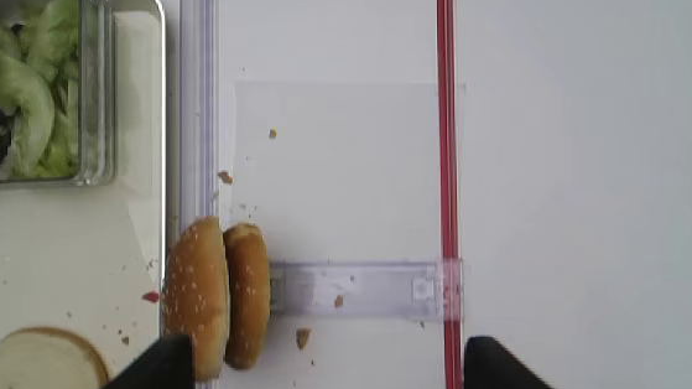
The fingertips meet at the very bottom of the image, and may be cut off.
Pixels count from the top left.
The approach depth from the fingertips to the tray at column 69, row 259 is about 0.28 metres.
The left/right displacement of the tray at column 69, row 259 relative to the tool tip is 0.18 metres left.
